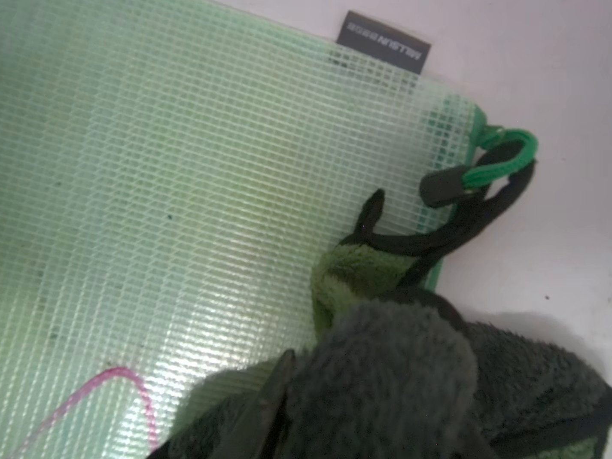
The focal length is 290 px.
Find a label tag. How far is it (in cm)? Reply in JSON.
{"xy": [370, 37], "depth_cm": 11.6}
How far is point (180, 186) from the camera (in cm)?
11.2
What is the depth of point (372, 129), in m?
0.116
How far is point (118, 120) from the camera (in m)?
0.111
